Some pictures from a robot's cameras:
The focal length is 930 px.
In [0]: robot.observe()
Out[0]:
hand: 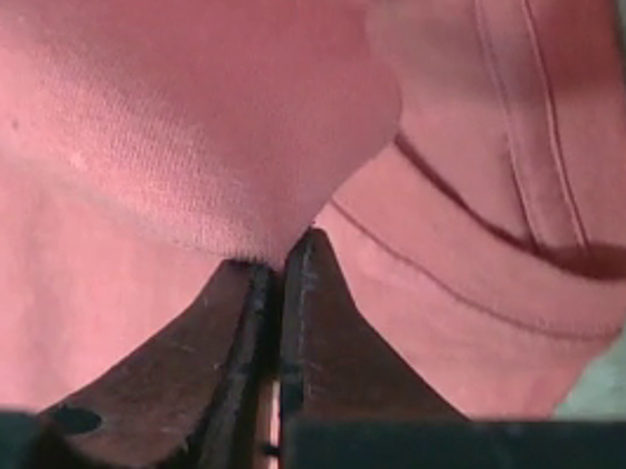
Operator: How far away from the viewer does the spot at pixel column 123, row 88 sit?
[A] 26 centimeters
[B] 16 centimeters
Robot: B
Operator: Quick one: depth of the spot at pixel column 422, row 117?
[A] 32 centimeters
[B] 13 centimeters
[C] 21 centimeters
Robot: C
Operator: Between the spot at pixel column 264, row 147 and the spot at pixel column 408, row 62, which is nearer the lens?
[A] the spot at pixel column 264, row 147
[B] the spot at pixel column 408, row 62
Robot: A
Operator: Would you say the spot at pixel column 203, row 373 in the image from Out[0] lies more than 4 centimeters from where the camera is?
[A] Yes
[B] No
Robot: A
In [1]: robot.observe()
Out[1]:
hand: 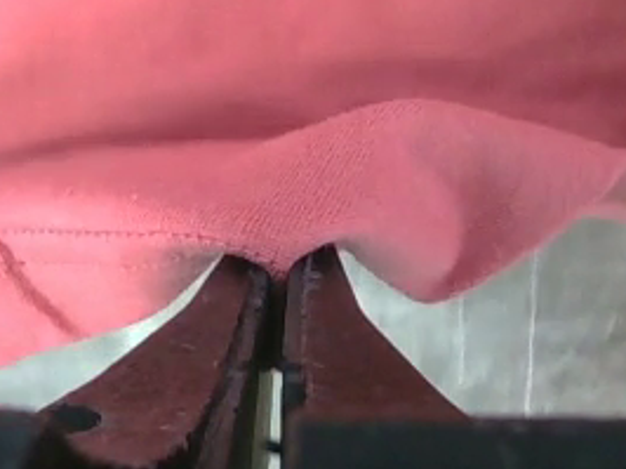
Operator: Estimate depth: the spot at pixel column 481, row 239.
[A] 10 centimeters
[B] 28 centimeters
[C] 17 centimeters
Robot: C
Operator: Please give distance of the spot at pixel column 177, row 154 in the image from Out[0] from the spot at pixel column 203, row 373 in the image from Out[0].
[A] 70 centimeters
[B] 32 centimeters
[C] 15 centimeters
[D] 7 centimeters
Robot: D
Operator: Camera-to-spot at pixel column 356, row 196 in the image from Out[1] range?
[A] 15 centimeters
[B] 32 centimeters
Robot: A
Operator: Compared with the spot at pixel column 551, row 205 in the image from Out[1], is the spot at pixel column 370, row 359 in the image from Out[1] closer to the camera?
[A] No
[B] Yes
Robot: B
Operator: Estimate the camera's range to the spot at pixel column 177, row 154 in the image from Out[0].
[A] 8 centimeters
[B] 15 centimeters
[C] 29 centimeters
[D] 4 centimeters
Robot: B
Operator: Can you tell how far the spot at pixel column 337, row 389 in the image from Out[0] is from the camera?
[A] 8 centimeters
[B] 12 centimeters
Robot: A
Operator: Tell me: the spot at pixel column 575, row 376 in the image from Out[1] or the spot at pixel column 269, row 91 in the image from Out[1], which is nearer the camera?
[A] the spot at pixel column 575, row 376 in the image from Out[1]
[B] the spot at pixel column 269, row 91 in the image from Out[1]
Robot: B
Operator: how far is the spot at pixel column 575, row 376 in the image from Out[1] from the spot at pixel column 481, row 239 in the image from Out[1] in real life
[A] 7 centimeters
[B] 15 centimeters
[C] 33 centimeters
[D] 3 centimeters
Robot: B
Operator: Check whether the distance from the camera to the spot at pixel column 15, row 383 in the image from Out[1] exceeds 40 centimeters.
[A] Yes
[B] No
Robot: B
